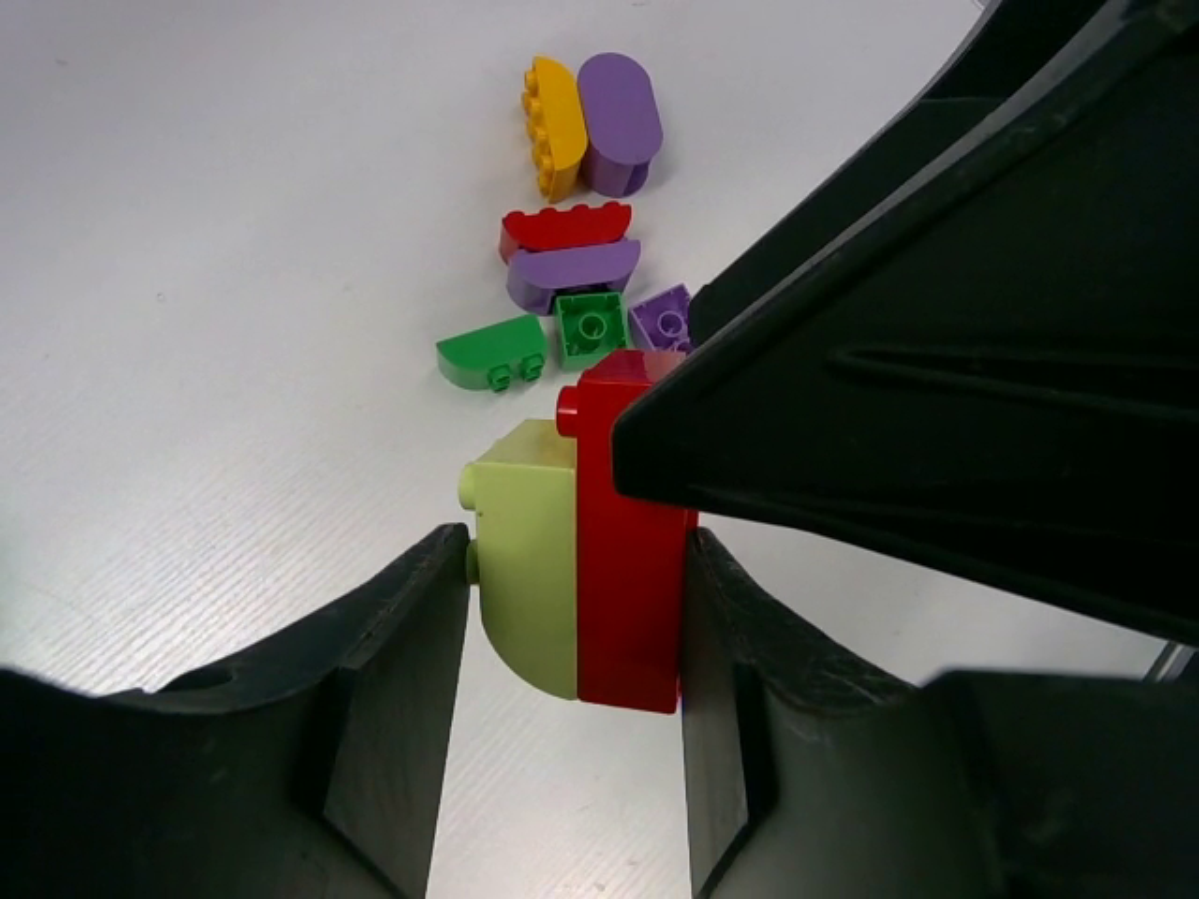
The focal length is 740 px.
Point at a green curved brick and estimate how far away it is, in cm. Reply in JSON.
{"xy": [476, 360], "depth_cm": 32.5}
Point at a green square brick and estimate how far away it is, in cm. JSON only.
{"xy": [592, 328], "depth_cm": 35.5}
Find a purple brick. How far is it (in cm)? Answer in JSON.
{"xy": [622, 120], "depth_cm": 36.1}
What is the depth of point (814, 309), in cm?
8.5
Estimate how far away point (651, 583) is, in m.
0.129
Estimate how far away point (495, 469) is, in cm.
12.9
